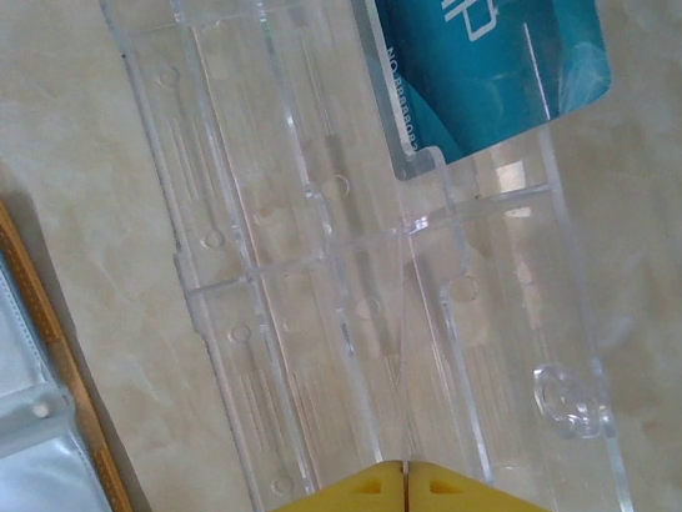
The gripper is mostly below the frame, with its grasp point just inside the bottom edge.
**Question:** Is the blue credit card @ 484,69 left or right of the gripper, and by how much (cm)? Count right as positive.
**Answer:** +1.6

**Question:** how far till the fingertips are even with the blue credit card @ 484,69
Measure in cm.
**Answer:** 3.9

